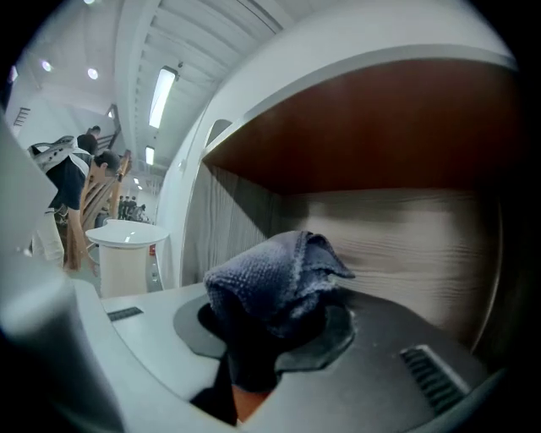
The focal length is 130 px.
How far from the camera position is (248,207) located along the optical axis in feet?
0.526

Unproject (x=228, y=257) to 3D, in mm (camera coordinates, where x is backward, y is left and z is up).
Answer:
(-138, 45, -50)

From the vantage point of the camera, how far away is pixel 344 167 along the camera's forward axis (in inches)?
3.84

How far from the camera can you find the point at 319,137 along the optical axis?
0.228 ft

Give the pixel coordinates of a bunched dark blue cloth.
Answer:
(275, 282)

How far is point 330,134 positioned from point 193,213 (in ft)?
0.415

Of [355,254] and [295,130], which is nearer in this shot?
[295,130]

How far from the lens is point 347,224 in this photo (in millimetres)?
137

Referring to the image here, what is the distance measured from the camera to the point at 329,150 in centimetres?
8.1

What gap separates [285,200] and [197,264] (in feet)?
0.494

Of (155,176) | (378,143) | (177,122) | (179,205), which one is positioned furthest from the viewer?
(155,176)

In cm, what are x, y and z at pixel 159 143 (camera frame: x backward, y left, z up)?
(-241.6, 276.8, 177.4)

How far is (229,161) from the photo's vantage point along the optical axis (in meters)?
0.115

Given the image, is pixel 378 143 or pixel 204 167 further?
pixel 204 167

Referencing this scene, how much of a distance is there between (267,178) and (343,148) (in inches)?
3.45

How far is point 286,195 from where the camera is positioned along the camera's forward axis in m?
0.203

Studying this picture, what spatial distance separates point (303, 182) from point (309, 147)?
0.065 metres

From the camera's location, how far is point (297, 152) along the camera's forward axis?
9.0 centimetres
